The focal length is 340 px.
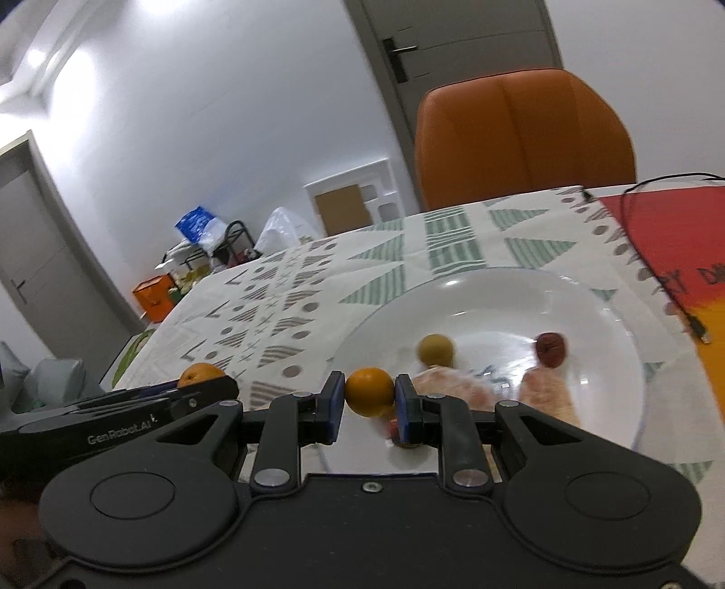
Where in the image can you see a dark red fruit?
[551,349]

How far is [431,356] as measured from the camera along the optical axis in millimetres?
234

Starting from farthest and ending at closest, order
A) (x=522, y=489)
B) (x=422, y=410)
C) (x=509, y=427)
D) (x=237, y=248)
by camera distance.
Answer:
(x=237, y=248)
(x=422, y=410)
(x=509, y=427)
(x=522, y=489)

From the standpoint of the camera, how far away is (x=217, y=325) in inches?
16.62

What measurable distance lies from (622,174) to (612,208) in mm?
342

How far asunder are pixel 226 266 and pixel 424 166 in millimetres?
1608

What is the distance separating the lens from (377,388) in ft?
0.41

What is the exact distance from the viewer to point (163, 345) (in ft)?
1.44

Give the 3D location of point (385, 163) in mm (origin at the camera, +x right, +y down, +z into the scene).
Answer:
(64, -659, 1553)

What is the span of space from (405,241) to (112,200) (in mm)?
2493

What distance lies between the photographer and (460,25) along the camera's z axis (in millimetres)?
1085

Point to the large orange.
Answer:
[200, 375]

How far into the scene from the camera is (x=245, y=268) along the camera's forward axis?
545mm

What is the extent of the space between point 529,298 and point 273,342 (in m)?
0.25

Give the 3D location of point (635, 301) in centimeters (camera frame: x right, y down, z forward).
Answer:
(21.1, 0.2, 21.2)

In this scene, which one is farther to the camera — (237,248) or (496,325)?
(237,248)

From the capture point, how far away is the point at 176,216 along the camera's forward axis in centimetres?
189.0

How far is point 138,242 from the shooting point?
204.8cm

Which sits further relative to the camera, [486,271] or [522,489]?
[486,271]
